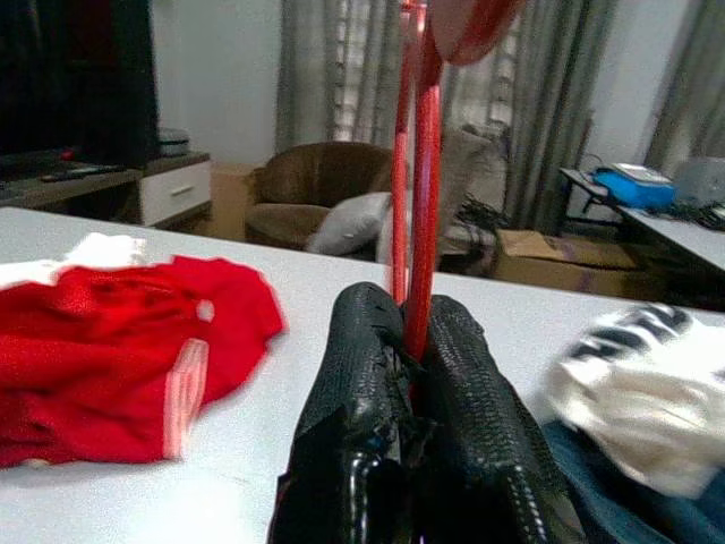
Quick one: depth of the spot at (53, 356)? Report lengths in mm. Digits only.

343

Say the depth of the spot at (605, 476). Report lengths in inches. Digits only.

11.5

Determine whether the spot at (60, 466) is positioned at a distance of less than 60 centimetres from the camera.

yep

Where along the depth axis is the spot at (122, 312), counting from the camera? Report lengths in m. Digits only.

0.407

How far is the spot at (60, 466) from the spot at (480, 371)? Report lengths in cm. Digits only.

38.5

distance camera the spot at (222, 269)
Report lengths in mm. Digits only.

613

